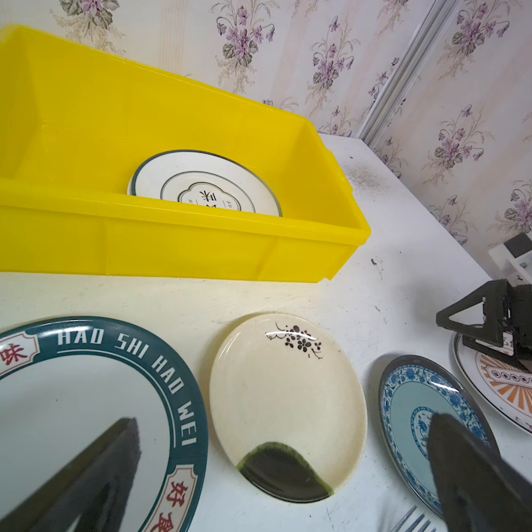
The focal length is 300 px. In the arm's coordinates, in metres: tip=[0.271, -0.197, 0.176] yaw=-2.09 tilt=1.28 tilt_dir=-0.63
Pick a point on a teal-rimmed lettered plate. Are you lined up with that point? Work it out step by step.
Teal-rimmed lettered plate: at (4, 415)
Spot straight below the gripper: (199, 512)
Error right in the picture ≈ -0.131 m
Error up in the picture ≈ 0.042 m
Picture right, in the arm's axes = (cos(yaw), sin(yaw)) = (cos(-2.09), sin(-2.09)) = (-0.496, -0.868)
Picture up, in the arm's axes = (-sin(yaw), cos(yaw)) = (0.868, -0.496)
Move = error right * picture right + error up * picture up = -0.131 * (-0.496, -0.868) + 0.042 * (0.868, -0.496) = (0.101, 0.093) m
Goal = tip + move = (0.271, -0.197) + (0.101, 0.093) = (0.372, -0.104) m
Length of the move = sqrt(0.101^2 + 0.093^2) = 0.137 m
Lined up (within 0.02 m)? 0.137 >= 0.02, so no
